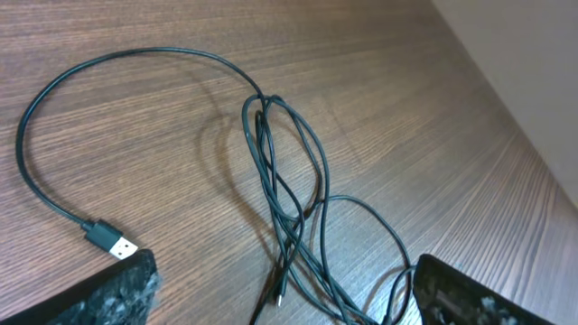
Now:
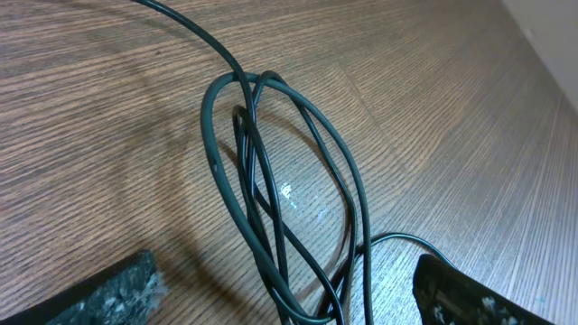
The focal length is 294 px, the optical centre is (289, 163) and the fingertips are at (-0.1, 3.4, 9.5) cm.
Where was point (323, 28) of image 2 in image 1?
[314, 72]
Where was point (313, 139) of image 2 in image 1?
[299, 136]
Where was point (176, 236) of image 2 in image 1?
[223, 171]
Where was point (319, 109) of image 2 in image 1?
[305, 120]
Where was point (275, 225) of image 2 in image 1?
[272, 174]
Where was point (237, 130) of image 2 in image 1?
[257, 124]
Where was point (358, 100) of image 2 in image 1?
[332, 117]
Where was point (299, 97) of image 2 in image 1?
[293, 111]
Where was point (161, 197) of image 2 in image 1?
[216, 153]
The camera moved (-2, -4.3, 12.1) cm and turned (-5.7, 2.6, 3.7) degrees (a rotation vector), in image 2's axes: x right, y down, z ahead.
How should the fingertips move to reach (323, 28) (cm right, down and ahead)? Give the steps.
Match in image 1: (314, 72)
Lens distortion: small
Without the rotation = (314, 72) rotated by (5.7, -2.6, -3.7) degrees = (294, 38)
Shift in x = 294 − 323 = -29 px
Pixels from centre = 294 − 289 = 5 px
Depth = (focal length × move right − pixels from centre × move ahead) ÷ shift = (294 × (-2) − 5 × 12.1) ÷ (-29) = (-588 − 60.5) ÷ (-29) = -648.5 ÷ (-29) = 22.4 cm
Right of the camera = (x − centre x) × depth ÷ focal length = (323 − 289) × 22.4 ÷ 294 = 2.6 cm
Down from the camera = (y − centre y) × depth ÷ focal length = (28 − 163) × 22.4 ÷ 294 = -10.3 cm
Offset = (right, down, depth) − fingertips = (2.6, -10.3, 22.4) − (-0.1, 3.4, 9.5) = (2.7, -13.7, 12.9) cm
Between the fingers? no
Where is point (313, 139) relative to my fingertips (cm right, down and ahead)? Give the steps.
Match in image 1: (299, 136)
Lens distortion: small
Without the rotation = (299, 136) rotated by (5.7, -2.6, -3.7) degrees = (283, 106)
Shift in y = 106 − 139 = -33 px
Pixels from centre = 106 − 163 = -57 px
Depth = (focal length × move down − pixels from centre × move ahead) ÷ shift = (294 × (-4.3) − (-57) × 12.1) ÷ (-33) = (-1264.2 − (-689.7)) ÷ (-33) = -574.5 ÷ (-33) = 17.4 cm
Right of the camera = (x − centre x) × depth ÷ focal length = (313 − 289) × 17.4 ÷ 294 = 1.4 cm
Down from the camera = (y − centre y) × depth ÷ focal length = (139 − 163) × 17.4 ÷ 294 = -1.4 cm
Offset = (right, down, depth) − fingertips = (1.4, -1.4, 17.4) − (-0.1, 3.4, 9.5) = (1.5, -4.8, 7.9) cm
Between the fingers? no
